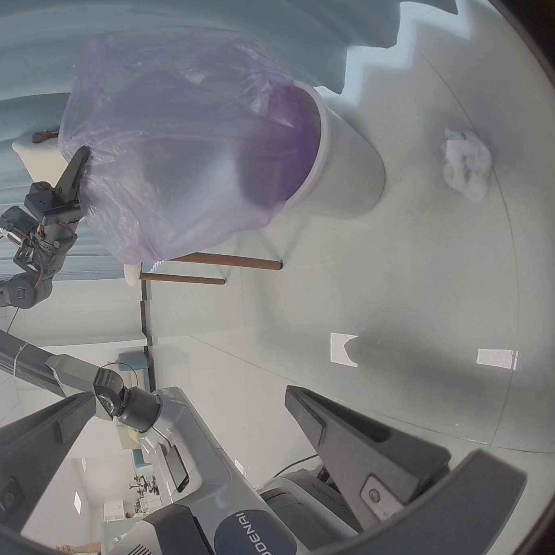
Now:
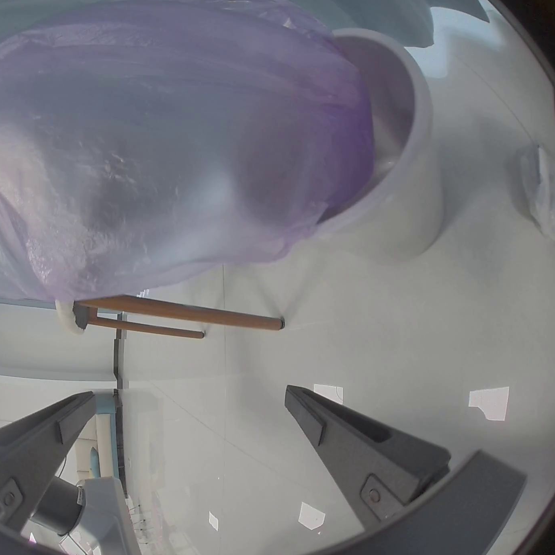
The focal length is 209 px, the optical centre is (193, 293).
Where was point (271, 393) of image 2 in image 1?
[275, 316]
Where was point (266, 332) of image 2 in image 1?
[273, 274]
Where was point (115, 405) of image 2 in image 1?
[147, 361]
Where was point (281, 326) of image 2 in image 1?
[281, 267]
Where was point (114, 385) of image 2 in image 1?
[144, 342]
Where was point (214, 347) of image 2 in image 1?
[235, 292]
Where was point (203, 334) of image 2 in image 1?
[224, 280]
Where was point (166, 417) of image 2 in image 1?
[196, 358]
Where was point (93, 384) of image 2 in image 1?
[124, 344]
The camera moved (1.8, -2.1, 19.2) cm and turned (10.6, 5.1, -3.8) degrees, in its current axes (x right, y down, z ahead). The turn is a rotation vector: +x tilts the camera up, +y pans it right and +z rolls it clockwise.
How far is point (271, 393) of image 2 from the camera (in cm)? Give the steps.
Same point in image 1: (275, 316)
Lens distortion: too large to triangulate
Estimated depth ≈ 43.0 cm
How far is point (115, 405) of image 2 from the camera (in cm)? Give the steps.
Same point in image 1: (147, 361)
Lens distortion: too large to triangulate
Estimated depth ≈ 296.5 cm
